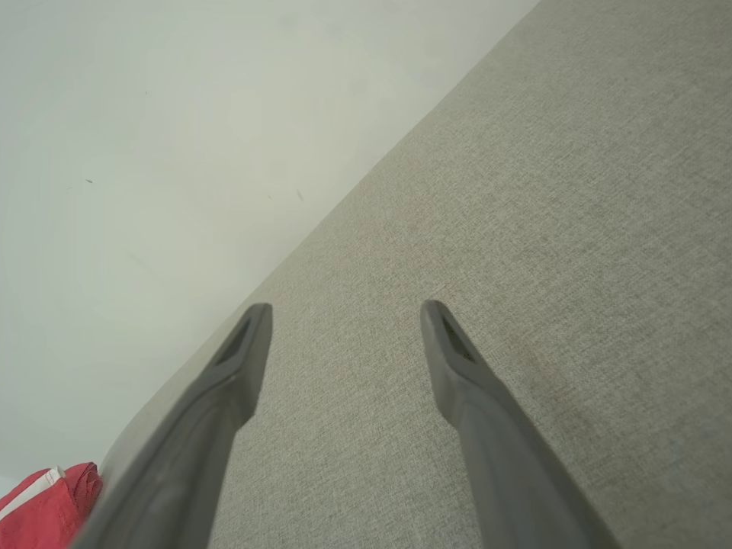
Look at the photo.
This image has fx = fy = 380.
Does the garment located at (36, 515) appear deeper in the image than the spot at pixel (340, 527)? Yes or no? Yes.
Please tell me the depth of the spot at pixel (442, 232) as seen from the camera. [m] Roughly 0.248 meters.
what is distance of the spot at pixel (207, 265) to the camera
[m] Roughly 0.672 meters.
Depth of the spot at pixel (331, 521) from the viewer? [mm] Roughly 183 millimeters.
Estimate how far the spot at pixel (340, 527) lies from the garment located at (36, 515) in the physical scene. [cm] Roughly 49.3 centimeters.
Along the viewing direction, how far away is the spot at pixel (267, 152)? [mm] Roughly 585 millimeters.
